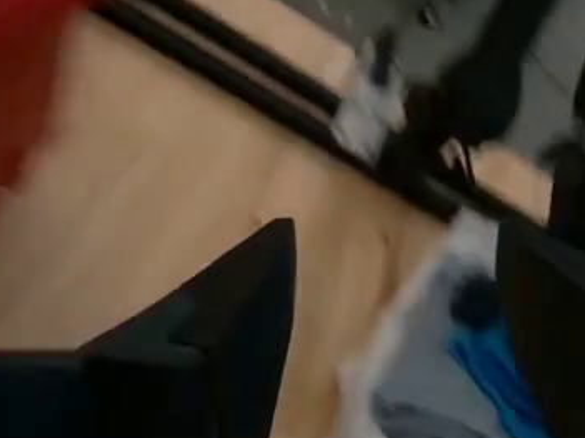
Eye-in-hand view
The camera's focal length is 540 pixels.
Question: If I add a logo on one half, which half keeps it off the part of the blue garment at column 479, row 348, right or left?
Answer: Left

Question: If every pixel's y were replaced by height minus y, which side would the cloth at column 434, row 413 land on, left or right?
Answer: Right

